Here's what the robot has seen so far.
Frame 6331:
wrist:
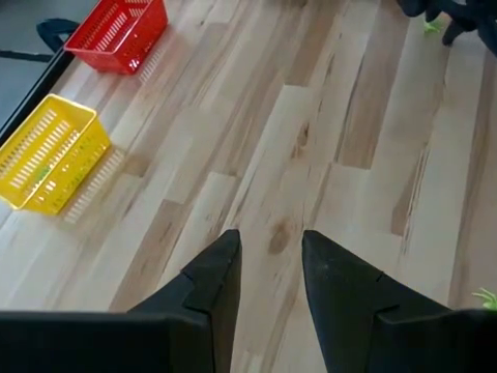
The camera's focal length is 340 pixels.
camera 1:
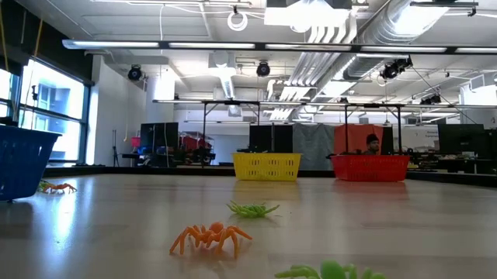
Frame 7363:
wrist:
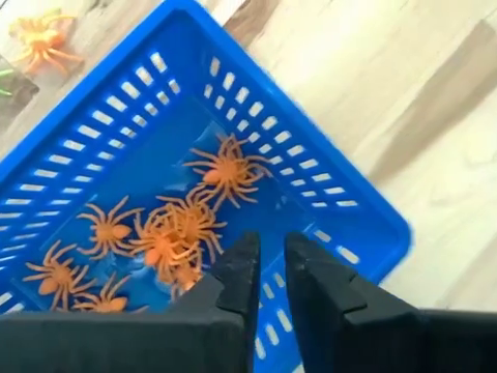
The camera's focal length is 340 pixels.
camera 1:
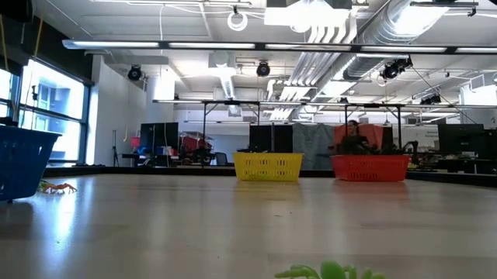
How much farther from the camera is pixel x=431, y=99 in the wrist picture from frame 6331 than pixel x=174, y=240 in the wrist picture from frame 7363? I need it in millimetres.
221 mm
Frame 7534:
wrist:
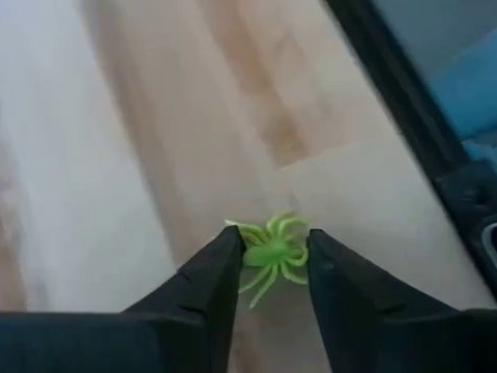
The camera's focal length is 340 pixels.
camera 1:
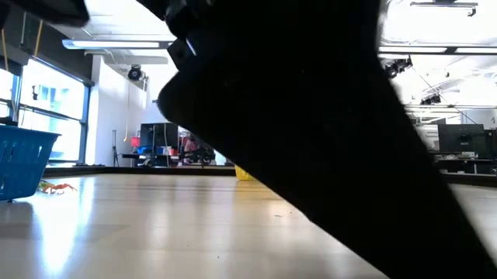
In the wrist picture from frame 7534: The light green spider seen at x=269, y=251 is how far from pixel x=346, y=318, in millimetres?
roughly 37 mm
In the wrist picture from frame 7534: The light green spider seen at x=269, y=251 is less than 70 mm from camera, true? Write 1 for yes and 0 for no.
0
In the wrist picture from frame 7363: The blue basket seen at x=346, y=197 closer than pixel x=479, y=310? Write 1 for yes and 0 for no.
1
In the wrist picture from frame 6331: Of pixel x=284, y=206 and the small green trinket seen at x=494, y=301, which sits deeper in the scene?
pixel x=284, y=206
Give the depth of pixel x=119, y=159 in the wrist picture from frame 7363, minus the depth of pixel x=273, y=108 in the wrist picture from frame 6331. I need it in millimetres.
-276 mm
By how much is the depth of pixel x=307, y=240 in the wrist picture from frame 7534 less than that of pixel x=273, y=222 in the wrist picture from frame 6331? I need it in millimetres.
253 mm
